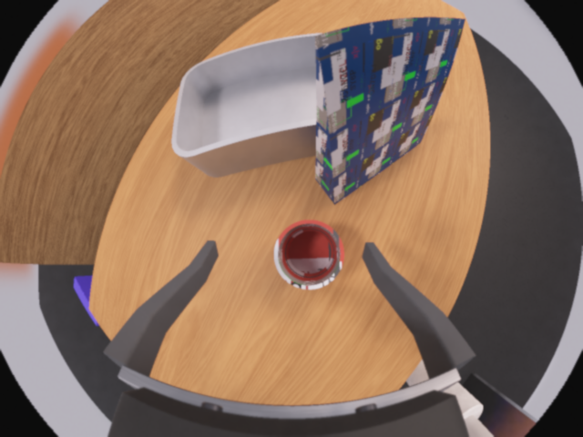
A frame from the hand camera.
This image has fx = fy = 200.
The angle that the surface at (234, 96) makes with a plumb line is 90°.
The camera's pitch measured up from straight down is 10°.
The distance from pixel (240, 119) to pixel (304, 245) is 0.17 meters.
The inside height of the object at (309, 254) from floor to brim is 0.05 meters.
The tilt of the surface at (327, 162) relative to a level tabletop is 90°.
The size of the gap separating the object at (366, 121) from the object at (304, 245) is 0.03 meters.
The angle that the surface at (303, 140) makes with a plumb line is 0°.
